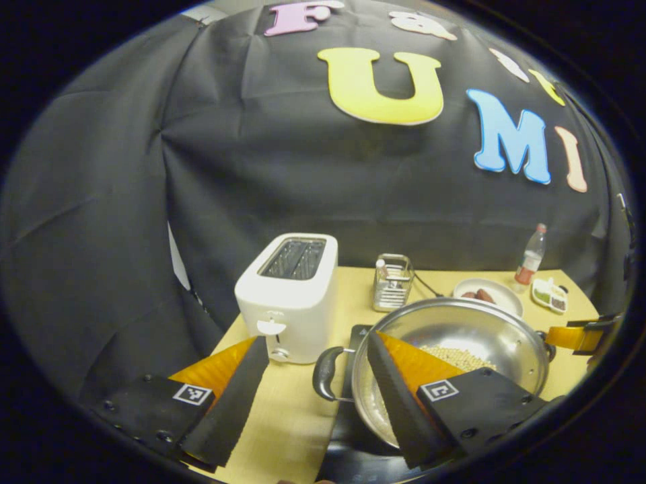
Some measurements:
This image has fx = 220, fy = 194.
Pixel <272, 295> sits 26.7 cm from the camera.
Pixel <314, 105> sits 45.1 cm from the camera.
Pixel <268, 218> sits 61.1 cm from the camera.
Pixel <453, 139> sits 44.0 cm from the camera.
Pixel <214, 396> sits 5.9 cm from the camera.
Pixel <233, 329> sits 41.0 cm from the camera.
